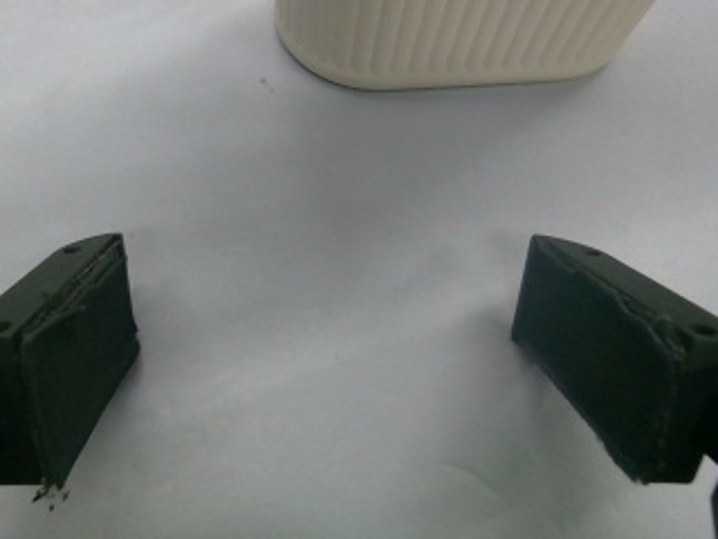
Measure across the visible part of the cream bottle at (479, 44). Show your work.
Real span ≈ 8.9 cm
Edge pixels: (286, 44), (620, 44)
Apparent span = 620 − 286 = 334 px
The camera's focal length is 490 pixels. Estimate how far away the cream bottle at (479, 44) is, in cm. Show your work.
Distance = focal length × real span / apparent span = 490 × 8.9 / 334 = 13.1 cm
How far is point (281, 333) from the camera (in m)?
0.103
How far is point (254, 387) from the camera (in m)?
0.099
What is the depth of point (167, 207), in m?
0.116
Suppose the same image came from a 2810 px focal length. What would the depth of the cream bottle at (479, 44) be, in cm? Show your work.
Distance = focal length × real span / apparent span = 2810 × 8.9 / 334 = 74.9 cm
